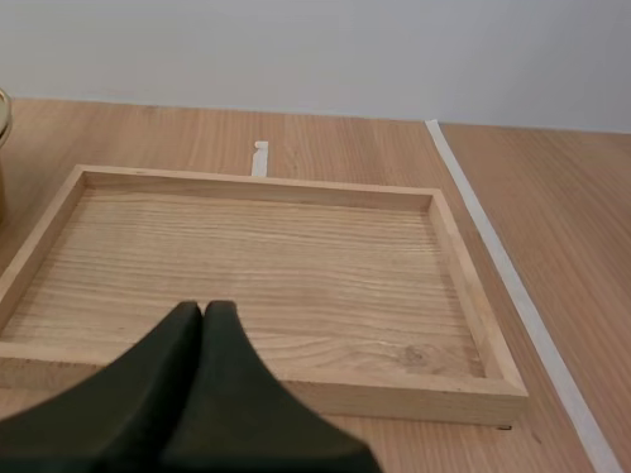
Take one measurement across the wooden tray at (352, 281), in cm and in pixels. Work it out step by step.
Physical span ≈ 25.8 cm
Edge pixels: (4, 275), (491, 308)
Span in the image = √((491 - 4)² + (308 - 275)²) = 488 px
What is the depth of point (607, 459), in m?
0.216
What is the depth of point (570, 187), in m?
0.395
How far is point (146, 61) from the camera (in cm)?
45.7
